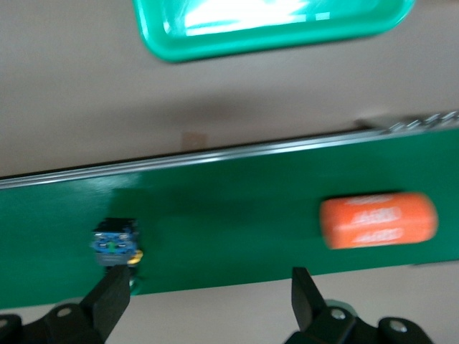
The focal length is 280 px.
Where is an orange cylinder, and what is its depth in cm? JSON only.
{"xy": [379, 221], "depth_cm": 25.2}
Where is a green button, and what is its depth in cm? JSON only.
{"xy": [115, 243], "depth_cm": 27.0}
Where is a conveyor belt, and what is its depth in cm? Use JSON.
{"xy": [237, 215], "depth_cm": 27.7}
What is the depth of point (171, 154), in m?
0.327
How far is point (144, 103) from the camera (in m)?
0.305
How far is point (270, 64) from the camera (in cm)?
29.0
